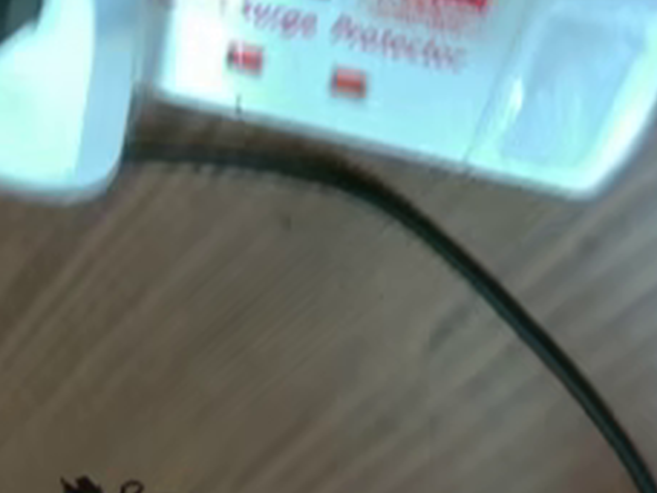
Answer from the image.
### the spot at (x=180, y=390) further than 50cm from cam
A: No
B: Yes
A

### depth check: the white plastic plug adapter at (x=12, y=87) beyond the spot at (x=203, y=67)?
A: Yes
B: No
B

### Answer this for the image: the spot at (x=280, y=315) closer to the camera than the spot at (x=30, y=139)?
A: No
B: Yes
A

